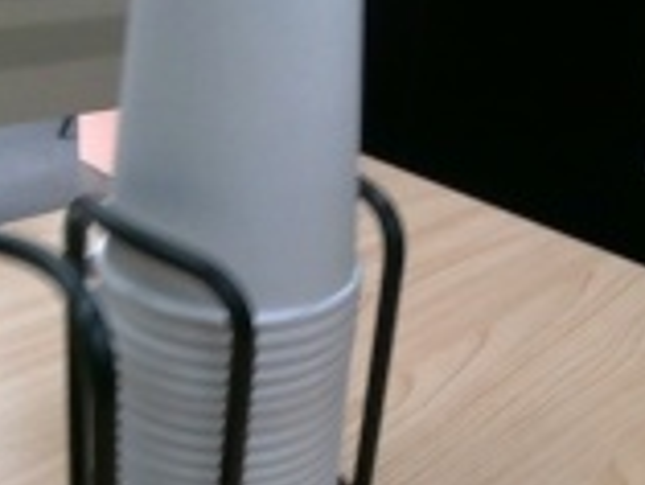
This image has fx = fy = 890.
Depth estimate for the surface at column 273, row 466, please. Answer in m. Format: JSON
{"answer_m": 0.247}
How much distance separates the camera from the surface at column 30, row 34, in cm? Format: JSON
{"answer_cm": 166.1}
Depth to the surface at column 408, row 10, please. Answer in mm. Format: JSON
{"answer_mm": 1475}
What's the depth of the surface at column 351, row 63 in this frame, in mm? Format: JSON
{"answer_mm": 225}
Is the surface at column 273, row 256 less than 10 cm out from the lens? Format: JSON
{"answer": false}
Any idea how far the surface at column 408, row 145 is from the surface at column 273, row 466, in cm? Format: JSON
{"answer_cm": 132.8}
